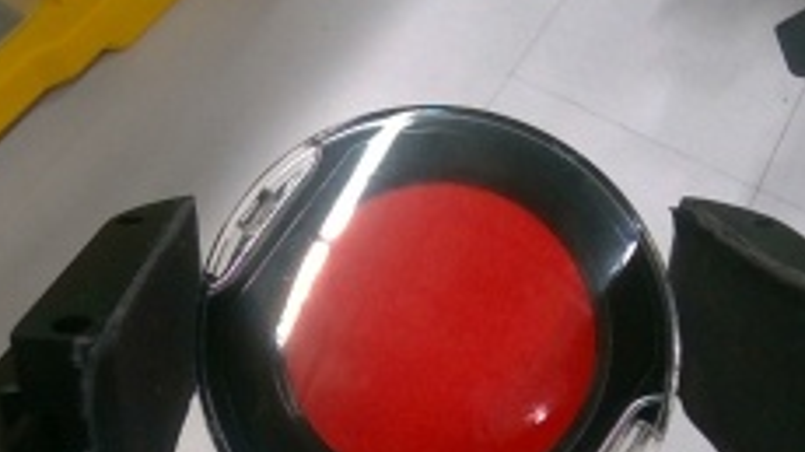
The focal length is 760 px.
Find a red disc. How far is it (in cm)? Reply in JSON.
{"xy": [439, 320], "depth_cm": 9.2}
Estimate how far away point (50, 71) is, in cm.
24.6
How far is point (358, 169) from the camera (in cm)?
9.3
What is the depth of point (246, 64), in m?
0.271
